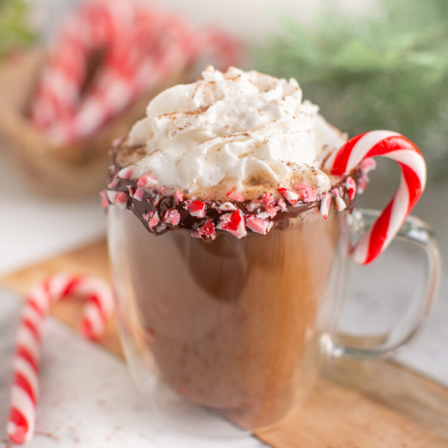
Not the length, the width: how wide is the red and white striped candy cane seen at <403, 193>? (Unit: metres) A rough figure will do. Answer in JSON. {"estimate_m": 0.03}
How long would the whipped cream swirl seen at <234, 136> be if I held it up to a ruler? (Unit: metres) A rough figure will do. Answer in JSON. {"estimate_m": 0.08}
Exceeds 0.2 metres in width: the hot chocolate seen at <227, 238>? Answer in JSON. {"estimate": false}
How far is the crushed candy cane piece seen at <233, 224> from the whipped cream swirl seen at <234, 136>? (Unit: metres) A rough figure will do. Answer in JSON. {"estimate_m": 0.03}
how long the chocolate rim seen at <221, 212> in real life
(Unit: metres) A rough figure will do. Answer in JSON. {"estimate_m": 0.08}
Length of the glass mug seen at <242, 313> (longest side)? (Unit: metres) A rough figure will do. Answer in JSON. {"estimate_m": 0.12}
What is the true length of the hot chocolate seen at <227, 238>, not its size in pixels? (Unit: metres) A rough figure will do. Answer in JSON. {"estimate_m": 0.12}
